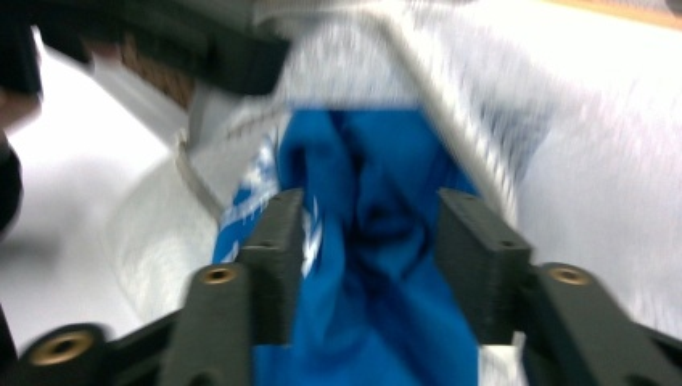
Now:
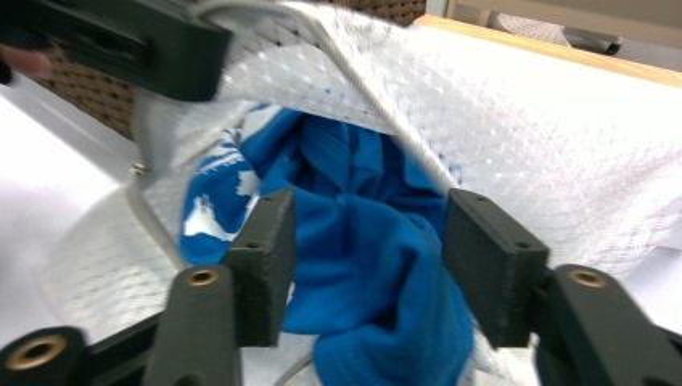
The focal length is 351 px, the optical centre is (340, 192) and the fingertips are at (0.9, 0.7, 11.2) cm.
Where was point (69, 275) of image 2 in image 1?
[125, 234]
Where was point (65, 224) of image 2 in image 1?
[124, 185]
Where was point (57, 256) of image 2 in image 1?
[114, 217]
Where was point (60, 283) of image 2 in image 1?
[117, 241]
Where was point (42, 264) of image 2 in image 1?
[104, 222]
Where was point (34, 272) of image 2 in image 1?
[97, 229]
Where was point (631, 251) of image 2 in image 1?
out of view
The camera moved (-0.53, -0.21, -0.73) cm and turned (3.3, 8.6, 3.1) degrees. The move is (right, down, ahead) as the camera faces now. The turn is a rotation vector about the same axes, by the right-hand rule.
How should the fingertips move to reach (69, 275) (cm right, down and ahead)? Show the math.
Same point in image 1: (125, 234)
Lens distortion: small
With the camera's turn undone = (125, 234) rotated by (-3.3, -8.6, -3.1) degrees = (45, 275)
Parallax in x = 45 - 69 = -24 px
Pixels from centre = 45 - 340 = -295 px
Depth = (focal length × move right - pixels from centre × move ahead) / parallax = (351 × (-0.53) - (-295) × (-0.73)) / (-24) = (-186.03 - 215.35) / (-24) = -401.38 / (-24) = 16.7 cm
Right of the camera = (x - centre x) × depth / focal length = (69 - 340) × 16.7 / 351 = -12.9 cm
Down from the camera = (y - centre y) × depth / focal length = (275 - 192) × 16.7 / 351 = 3.9 cm
From the fingertips = (right, down, depth) - fingertips = (-12.9, 3.9, 16.7) - (0.9, 0.7, 11.2) = (-13.8, 3.2, 5.5) cm
Between the fingers? no
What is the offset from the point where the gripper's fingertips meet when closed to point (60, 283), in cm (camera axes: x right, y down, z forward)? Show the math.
Same point in image 1: (117, 241)
Lens distortion: small
With the camera's turn undone = (117, 241) rotated by (-3.3, -8.6, -3.1) degrees = (35, 284)
Parallax in x = 35 - 60 = -25 px
Pixels from centre = 35 - 340 = -305 px
Depth = (focal length × move right - pixels from centre × move ahead) / parallax = (351 × (-0.53) - (-305) × (-0.73)) / (-25) = (-186.03 - 222.65) / (-25) = -408.68 / (-25) = 16.3 cm
Right of the camera = (x - centre x) × depth / focal length = (60 - 340) × 16.3 / 351 = -13.0 cm
Down from the camera = (y - centre y) × depth / focal length = (283 - 192) × 16.3 / 351 = 4.2 cm
From the fingertips = (right, down, depth) - fingertips = (-13.0, 4.2, 16.3) - (0.9, 0.7, 11.2) = (-13.9, 3.5, 5.1) cm
Between the fingers? no
